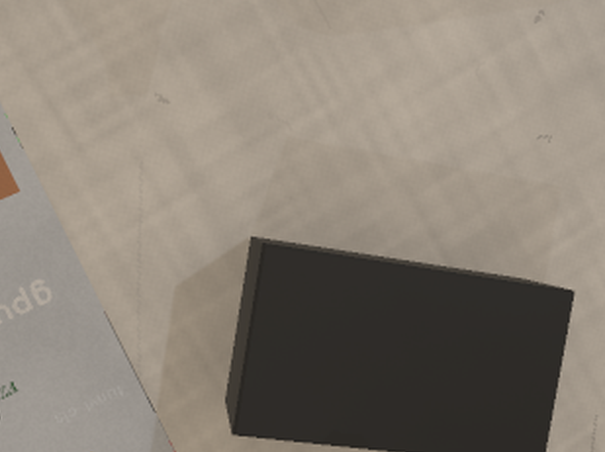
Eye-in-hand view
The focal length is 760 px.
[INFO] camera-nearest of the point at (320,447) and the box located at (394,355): box located at (394,355)
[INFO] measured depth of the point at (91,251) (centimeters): 18.3
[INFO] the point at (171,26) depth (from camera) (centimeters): 18.4
